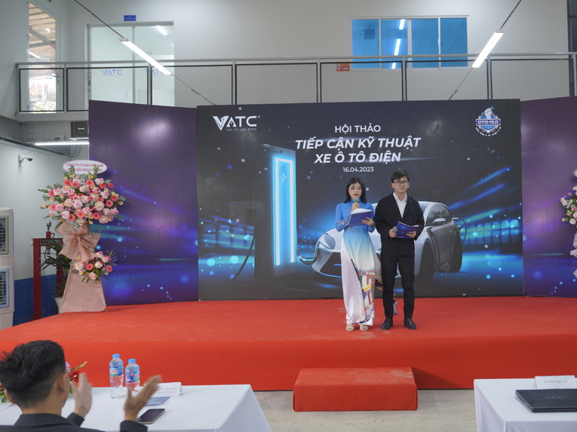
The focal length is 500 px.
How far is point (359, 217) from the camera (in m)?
5.260
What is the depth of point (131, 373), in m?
2.422
